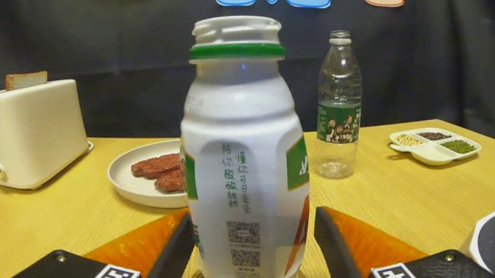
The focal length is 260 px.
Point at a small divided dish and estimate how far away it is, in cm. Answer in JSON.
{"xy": [420, 140], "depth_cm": 44.8}
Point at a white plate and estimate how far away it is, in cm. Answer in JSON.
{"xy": [162, 200], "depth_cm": 23.9}
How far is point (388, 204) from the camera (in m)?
0.269
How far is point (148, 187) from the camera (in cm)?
29.0
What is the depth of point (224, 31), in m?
0.093
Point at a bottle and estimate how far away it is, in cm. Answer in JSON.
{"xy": [338, 113], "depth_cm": 32.5}
